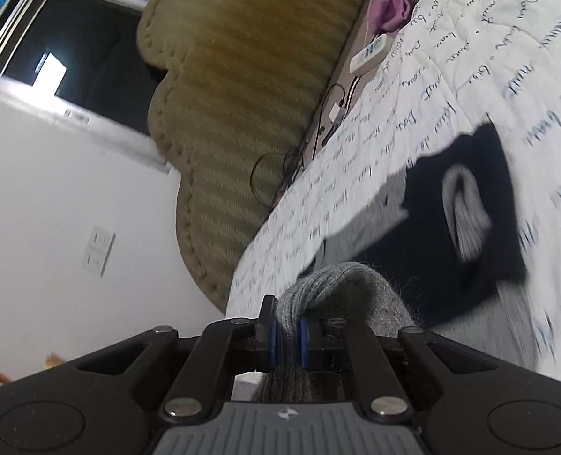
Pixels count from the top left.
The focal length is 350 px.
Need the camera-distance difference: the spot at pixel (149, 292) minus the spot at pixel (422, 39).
~73.9 centimeters.
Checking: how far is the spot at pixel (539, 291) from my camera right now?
~15.8 centimeters.
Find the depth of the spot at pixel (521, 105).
~21.9 centimeters.
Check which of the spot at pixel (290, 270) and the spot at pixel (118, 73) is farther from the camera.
The spot at pixel (118, 73).
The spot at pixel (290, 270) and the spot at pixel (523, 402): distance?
~57.9 centimeters.
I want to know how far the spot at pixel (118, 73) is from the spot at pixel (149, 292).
~85.0 centimeters.
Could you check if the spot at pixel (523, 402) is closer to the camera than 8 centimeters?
Yes.
